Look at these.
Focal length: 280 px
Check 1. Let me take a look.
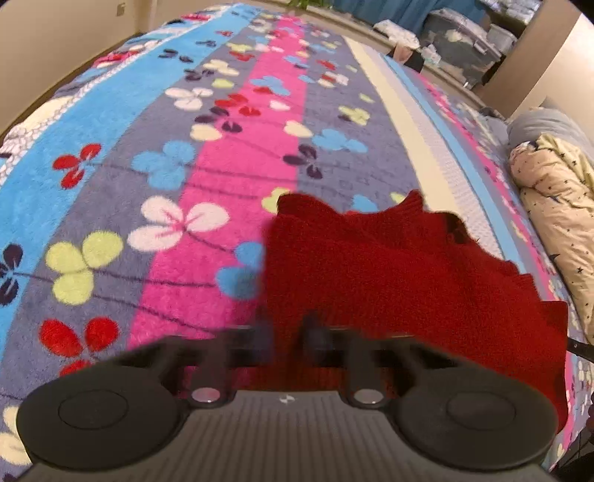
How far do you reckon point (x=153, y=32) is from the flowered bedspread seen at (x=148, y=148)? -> About 522mm.
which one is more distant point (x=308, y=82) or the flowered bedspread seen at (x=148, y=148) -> Point (x=308, y=82).
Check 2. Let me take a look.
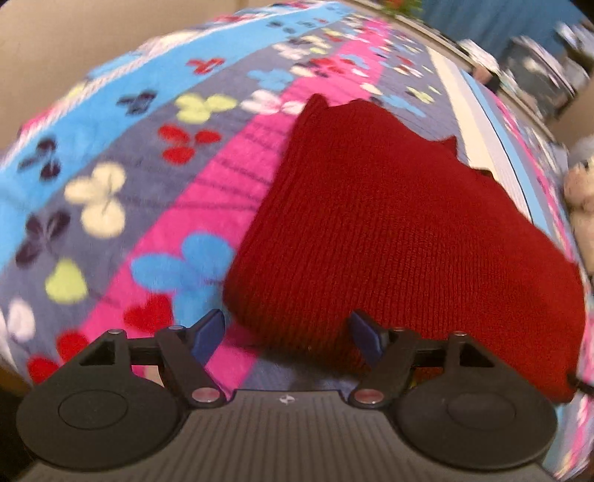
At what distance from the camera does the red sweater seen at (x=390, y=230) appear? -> About 208mm.
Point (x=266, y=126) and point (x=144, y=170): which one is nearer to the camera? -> Point (x=144, y=170).
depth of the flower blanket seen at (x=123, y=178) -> About 200mm.
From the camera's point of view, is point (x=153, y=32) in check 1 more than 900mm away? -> Nope.
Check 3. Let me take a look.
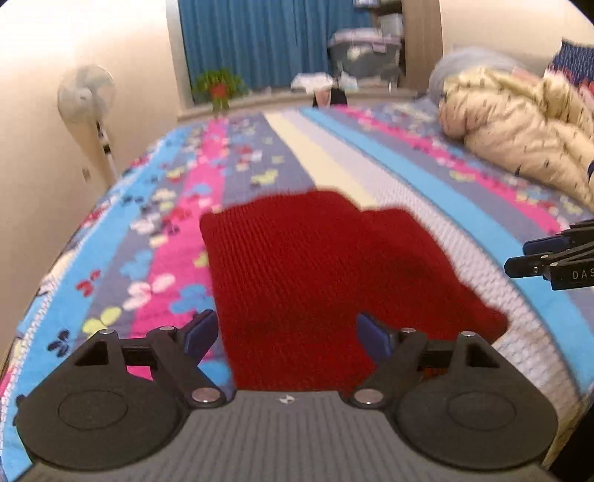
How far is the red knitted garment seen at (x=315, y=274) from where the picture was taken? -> About 251mm.
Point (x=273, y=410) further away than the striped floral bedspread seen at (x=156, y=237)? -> Nope.
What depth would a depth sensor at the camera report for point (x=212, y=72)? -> About 1867mm.
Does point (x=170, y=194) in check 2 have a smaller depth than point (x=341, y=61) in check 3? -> Yep.
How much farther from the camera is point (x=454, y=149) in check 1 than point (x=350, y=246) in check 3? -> 359mm.
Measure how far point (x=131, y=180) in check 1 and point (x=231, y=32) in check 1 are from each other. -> About 637mm.
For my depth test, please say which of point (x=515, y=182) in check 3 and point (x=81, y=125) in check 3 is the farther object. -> Point (x=81, y=125) in check 3.
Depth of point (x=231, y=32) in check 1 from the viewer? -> About 581mm.
